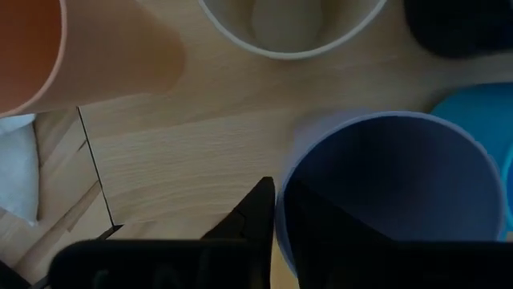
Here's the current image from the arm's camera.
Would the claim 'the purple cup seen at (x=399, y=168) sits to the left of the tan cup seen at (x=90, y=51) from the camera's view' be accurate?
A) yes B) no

B

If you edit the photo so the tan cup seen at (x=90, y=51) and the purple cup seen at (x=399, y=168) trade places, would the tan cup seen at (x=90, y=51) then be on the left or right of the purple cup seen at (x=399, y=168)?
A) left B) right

B

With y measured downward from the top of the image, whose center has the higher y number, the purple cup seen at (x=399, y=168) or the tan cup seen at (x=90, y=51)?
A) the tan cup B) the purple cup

B

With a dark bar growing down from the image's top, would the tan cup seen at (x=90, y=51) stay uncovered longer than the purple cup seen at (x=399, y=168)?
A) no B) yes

A

